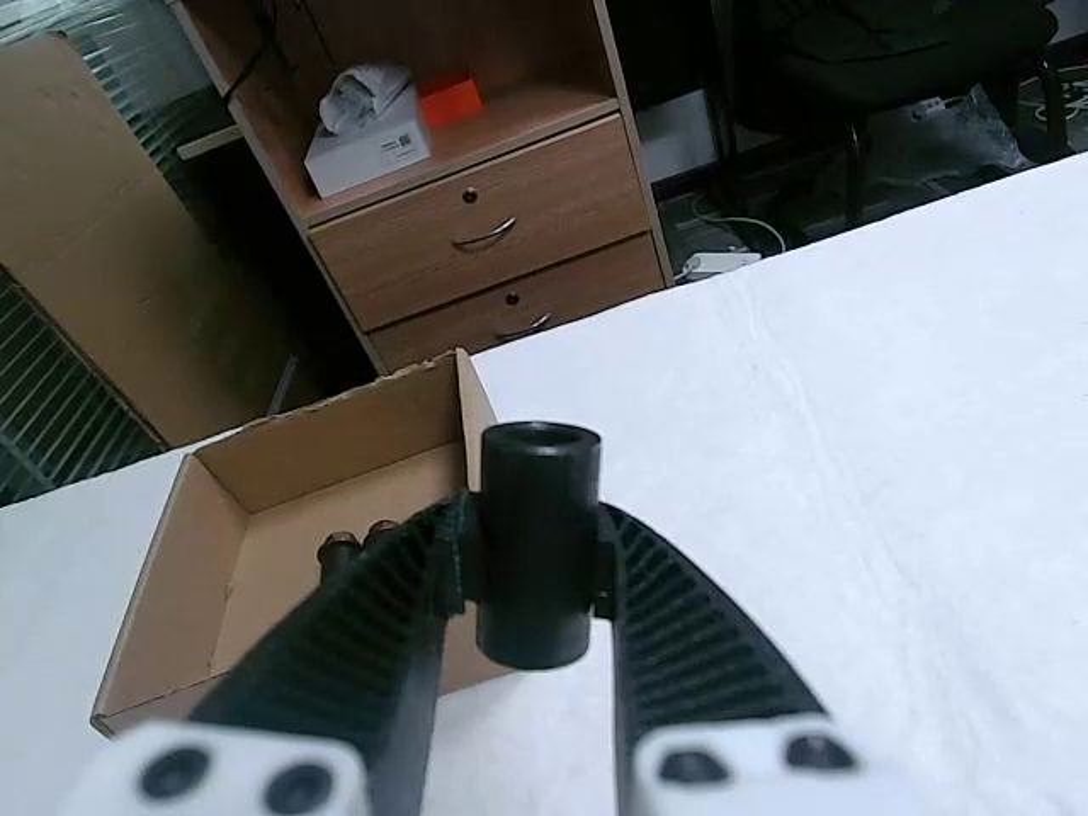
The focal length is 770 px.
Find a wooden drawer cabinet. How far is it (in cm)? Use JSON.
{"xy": [478, 223], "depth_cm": 97.1}
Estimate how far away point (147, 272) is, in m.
0.991
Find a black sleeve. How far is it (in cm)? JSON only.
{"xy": [539, 512], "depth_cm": 12.9}
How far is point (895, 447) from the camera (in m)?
0.288
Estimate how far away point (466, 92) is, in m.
1.051
